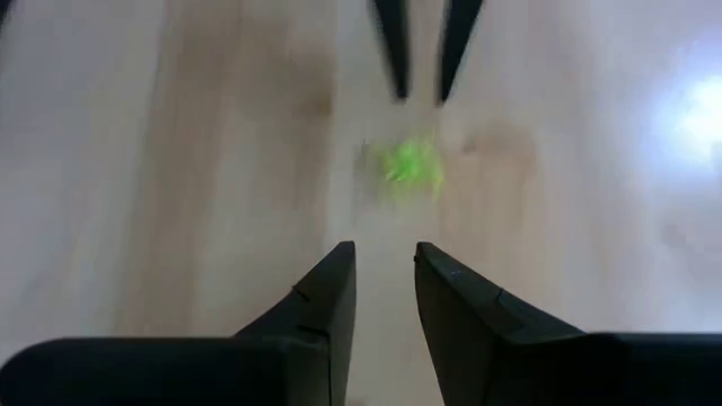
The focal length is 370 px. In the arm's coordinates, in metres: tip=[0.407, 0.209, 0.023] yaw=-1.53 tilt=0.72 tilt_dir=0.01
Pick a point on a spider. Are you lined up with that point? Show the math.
Spider: pixel (408, 164)
Going straight down, the gripper lands at: (386, 279)
Error right in the image ≈ 0.010 m
Error up in the image ≈ 0.047 m
Image right, in the arm's axes = (cos(yaw), sin(yaw)) = (cos(-1.53), sin(-1.53)) = (0.041, -0.999)
Image up, in the arm's axes = (-sin(yaw), cos(yaw)) = (0.999, 0.041)
Move = error right × image right + error up × image up = 0.010 × (0.041, -0.999) + 0.047 × (0.999, 0.041) = (0.047, -0.008) m
Target = tip + move = (0.407, 0.209) + (0.047, -0.008) = (0.454, 0.201) m
Length of the move = √(0.047² + (-0.008)²) = 0.048 m
Lined up (within 0.02 m)? 0.048 ≥ 0.02, so no
